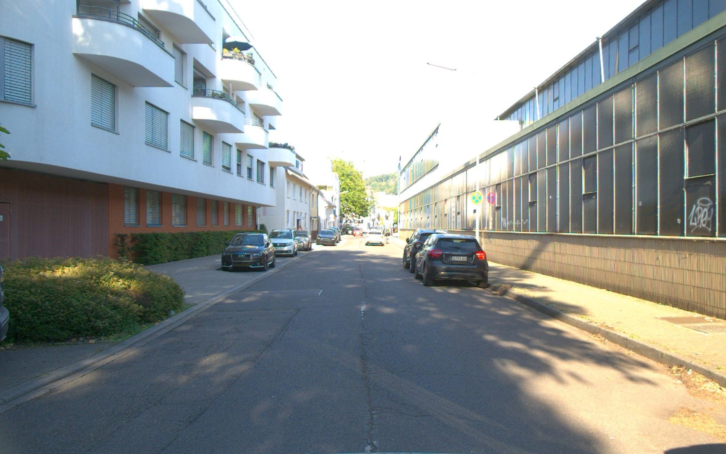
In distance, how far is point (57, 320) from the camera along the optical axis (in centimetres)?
878

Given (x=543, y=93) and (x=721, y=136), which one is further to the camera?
(x=543, y=93)

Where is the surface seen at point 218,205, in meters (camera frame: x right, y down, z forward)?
(-9.11, -1.31, 38.96)

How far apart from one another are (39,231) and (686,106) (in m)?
17.6

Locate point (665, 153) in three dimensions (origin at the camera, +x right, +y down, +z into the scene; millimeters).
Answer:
(5868, -1362, 11889)

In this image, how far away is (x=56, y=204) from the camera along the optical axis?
1986 cm

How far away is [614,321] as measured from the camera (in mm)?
9873

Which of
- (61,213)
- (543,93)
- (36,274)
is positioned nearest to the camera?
(36,274)

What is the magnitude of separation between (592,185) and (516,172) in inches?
294

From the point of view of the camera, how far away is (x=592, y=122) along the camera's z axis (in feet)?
50.4

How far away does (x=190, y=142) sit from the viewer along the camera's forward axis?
28.8 metres

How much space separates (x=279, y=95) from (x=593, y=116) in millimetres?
31543

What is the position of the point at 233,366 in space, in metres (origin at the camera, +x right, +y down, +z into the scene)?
(-1.51, 1.55, 7.22)

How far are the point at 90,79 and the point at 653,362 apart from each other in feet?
57.1

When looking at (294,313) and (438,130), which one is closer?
(294,313)

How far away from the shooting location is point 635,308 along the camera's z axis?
11.1 metres

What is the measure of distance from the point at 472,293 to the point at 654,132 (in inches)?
220

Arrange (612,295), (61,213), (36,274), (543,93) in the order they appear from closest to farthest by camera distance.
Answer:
(36,274) → (612,295) → (61,213) → (543,93)

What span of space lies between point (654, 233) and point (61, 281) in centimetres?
1074

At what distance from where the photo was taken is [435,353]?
7731mm

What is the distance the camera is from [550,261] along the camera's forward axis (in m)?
18.4

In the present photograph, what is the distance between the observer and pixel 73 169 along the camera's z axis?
18680 mm

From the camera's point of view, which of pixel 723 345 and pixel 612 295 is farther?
pixel 612 295
